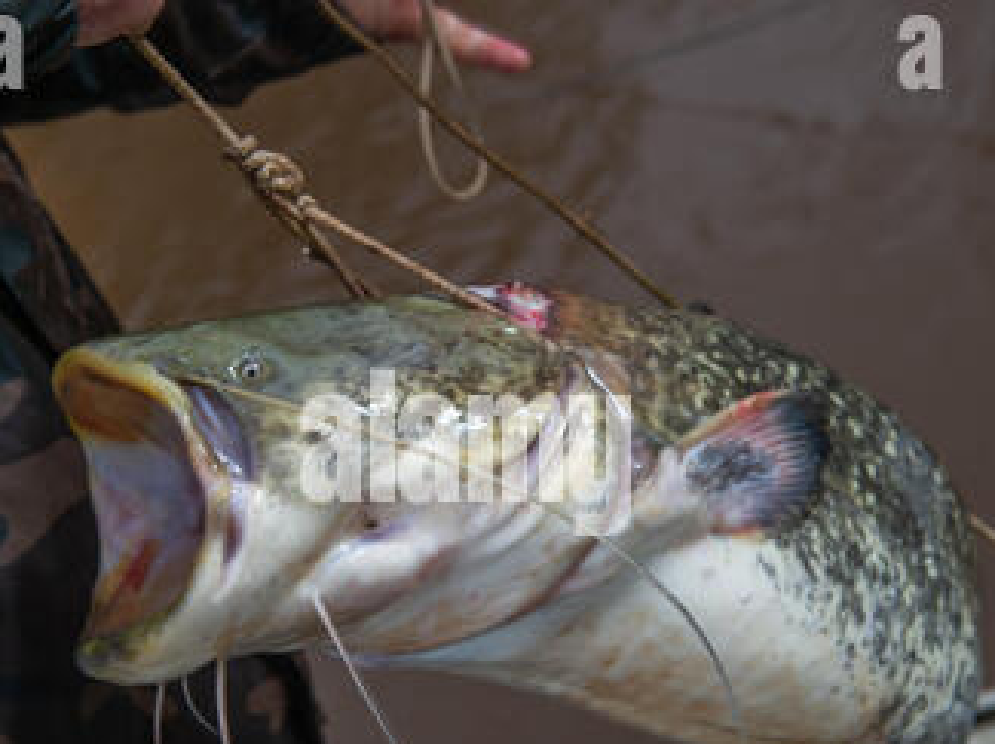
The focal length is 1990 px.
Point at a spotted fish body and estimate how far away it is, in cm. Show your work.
Location: (534, 589)
Endpoints: (84, 442), (975, 598)
Span in pixels = √((975 - 84)² + (598 - 442)²) = 905 px
Physical span ≈ 42.0 cm
Depth = focal length · physical span / span in pixels = 1990 · 42.0 / 905 = 92.4 cm
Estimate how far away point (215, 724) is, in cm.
107.7
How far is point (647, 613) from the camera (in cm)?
93.6
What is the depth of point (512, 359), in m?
0.87
